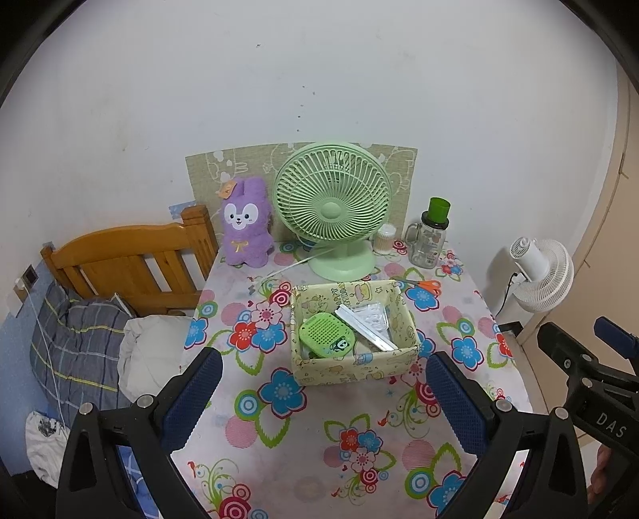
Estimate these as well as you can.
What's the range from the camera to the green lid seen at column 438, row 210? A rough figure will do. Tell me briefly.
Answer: Looks like 510 millimeters.
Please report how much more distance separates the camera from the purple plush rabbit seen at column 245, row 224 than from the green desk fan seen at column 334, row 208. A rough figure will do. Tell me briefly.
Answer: 152 millimeters.
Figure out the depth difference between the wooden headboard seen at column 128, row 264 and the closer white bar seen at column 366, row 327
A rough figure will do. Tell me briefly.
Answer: 278 millimeters.
